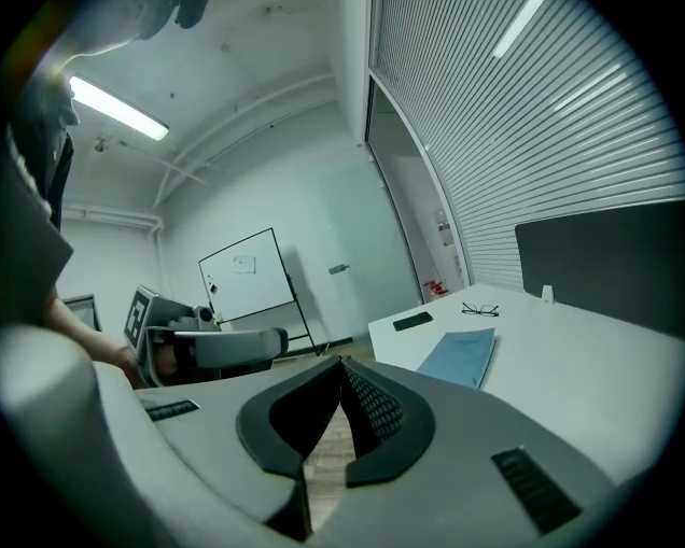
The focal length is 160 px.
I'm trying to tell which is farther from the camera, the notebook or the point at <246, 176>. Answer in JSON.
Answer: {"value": "point at <246, 176>"}
